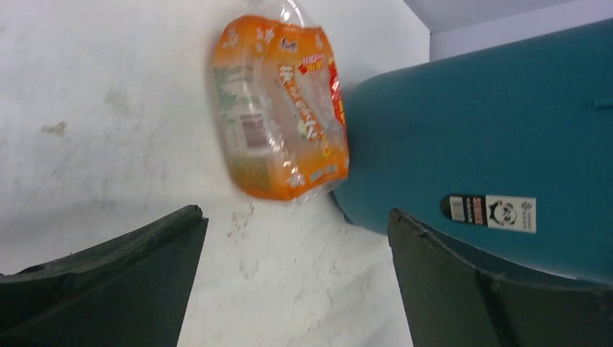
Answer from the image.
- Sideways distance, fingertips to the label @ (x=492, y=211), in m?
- Right: 0.153 m
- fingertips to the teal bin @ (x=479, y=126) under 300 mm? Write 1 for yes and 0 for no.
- 1
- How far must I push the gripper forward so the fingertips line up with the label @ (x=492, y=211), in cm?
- 5.5 cm
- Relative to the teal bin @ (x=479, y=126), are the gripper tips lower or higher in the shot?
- Lower
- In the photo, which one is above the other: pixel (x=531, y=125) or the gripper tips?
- Pixel (x=531, y=125)
